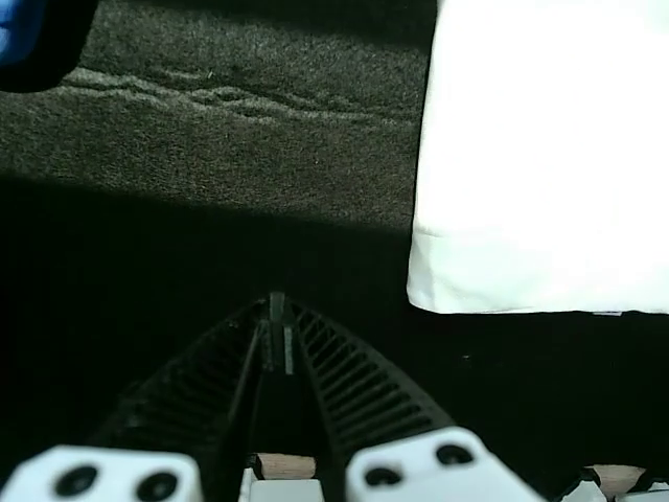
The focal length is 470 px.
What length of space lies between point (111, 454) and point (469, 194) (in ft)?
0.614

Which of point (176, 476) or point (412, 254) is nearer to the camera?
point (176, 476)

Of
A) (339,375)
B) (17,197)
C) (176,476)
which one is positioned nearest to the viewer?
(176,476)

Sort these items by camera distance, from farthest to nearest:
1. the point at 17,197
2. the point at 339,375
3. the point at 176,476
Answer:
1. the point at 17,197
2. the point at 339,375
3. the point at 176,476

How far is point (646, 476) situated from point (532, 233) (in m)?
0.181

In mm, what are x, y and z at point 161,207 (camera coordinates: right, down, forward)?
(-77, -17, 226)

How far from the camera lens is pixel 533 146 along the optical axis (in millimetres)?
216

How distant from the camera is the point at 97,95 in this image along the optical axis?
0.210 metres

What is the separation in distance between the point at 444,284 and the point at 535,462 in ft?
0.426

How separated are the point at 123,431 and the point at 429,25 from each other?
0.637 ft

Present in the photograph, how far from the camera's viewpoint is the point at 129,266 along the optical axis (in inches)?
9.23

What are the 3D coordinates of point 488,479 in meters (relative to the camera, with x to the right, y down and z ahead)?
(0.025, 0.036, 0.072)

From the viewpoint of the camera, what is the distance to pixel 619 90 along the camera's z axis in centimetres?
21.0

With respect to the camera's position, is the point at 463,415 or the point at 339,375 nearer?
the point at 339,375

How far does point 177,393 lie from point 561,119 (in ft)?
0.654

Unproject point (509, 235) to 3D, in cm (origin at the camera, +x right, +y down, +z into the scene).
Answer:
(8.9, -0.4, 22.8)

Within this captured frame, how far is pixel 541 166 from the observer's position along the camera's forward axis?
0.219 metres

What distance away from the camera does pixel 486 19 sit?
201 millimetres

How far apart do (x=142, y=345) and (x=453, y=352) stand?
163 mm

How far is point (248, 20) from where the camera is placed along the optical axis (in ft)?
0.666

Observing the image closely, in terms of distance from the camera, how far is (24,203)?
0.223 metres

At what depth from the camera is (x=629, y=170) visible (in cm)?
22.1
